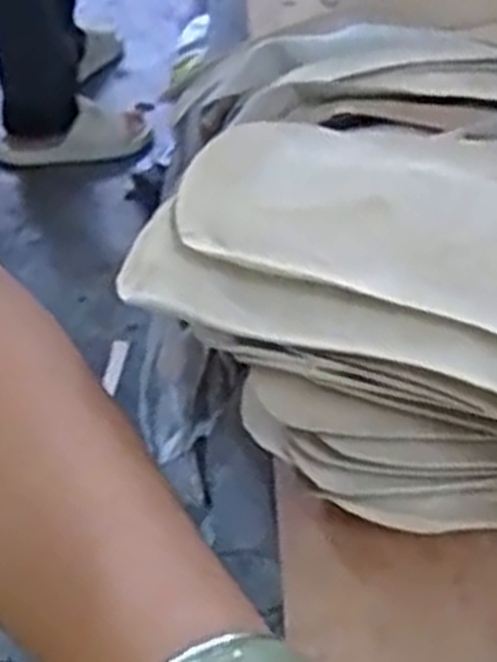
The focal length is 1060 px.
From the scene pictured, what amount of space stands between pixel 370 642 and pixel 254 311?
0.120 m

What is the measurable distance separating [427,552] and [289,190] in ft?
0.476

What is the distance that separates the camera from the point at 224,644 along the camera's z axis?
0.975 ft

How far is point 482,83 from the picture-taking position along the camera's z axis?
0.542 metres

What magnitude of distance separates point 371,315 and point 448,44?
0.873ft

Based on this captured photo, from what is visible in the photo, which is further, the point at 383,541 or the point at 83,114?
the point at 83,114

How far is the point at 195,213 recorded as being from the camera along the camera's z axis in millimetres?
396

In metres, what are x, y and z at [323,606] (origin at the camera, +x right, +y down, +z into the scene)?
(0.026, 0.096, 0.364)

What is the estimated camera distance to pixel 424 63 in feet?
1.821

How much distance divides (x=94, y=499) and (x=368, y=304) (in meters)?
0.113

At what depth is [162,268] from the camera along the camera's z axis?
1.269 feet

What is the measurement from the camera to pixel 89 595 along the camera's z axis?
31.0 centimetres

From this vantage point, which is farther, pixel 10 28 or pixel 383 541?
pixel 10 28

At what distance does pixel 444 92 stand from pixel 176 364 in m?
0.213

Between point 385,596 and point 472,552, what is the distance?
3.8 centimetres

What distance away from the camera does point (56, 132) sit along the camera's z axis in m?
1.911

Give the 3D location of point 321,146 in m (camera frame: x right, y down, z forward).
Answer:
(0.029, -0.071, 0.414)

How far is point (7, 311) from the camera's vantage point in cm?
38.6

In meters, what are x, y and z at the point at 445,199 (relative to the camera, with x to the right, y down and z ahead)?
(0.072, -0.048, 0.388)

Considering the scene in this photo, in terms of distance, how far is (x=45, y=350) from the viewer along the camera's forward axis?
0.378 metres
